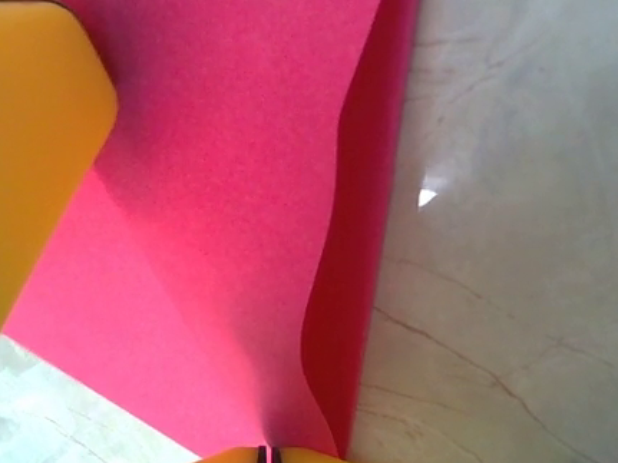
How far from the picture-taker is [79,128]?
66 millimetres

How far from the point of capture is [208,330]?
90mm

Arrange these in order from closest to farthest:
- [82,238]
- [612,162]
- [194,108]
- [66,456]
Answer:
1. [612,162]
2. [194,108]
3. [82,238]
4. [66,456]

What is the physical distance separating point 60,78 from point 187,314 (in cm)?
4.3

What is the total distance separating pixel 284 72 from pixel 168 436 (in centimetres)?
8.7

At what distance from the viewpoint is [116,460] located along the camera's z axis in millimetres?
151

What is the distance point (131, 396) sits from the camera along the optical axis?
117 mm

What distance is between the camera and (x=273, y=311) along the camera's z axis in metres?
0.079

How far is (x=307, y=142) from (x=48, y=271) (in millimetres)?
75

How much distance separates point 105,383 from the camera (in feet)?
0.400

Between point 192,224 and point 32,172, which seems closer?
point 32,172

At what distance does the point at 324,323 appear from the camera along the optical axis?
0.075 m

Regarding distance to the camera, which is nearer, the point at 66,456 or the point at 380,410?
the point at 380,410

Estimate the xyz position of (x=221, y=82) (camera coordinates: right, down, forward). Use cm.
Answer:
(-1.0, -1.7, 6.6)

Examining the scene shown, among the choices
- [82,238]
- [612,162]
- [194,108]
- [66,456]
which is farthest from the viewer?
[66,456]

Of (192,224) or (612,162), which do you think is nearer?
(612,162)

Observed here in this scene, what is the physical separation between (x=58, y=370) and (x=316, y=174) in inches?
4.61

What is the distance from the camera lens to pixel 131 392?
11.7cm

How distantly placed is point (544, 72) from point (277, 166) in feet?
0.098

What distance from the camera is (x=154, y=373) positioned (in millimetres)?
107

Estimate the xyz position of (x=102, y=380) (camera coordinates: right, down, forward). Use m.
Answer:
(-0.047, 0.034, 0.123)

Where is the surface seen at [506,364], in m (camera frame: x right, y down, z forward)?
(0.022, 0.015, 0.063)
